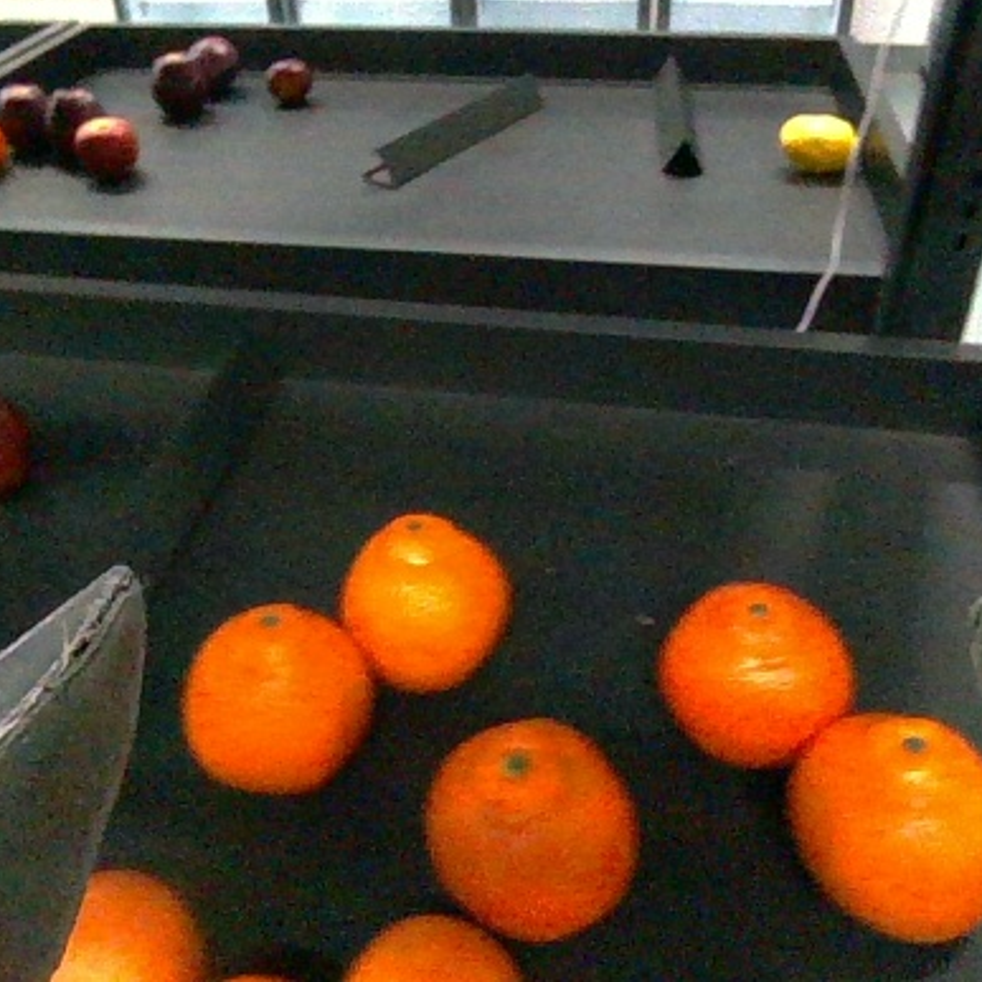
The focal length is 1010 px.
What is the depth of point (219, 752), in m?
0.481
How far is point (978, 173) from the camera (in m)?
0.711
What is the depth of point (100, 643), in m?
0.087
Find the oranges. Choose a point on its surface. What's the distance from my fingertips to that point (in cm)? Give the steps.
Where the fingertips would meet: at (554, 612), depth ≈ 10.0 cm
Oranges: at (531, 825), depth ≈ 41.7 cm
Ahead = object depth - fingertip depth = 41.7 - 10.0 = 31.7 cm
Right of the fingertips ≈ 1.5 cm
Down from the fingertips ≈ 16.0 cm
Total distance = √(ahead² + right² + down²) = √(31.7² + 1.5² + 16.0²) = 35.5 cm
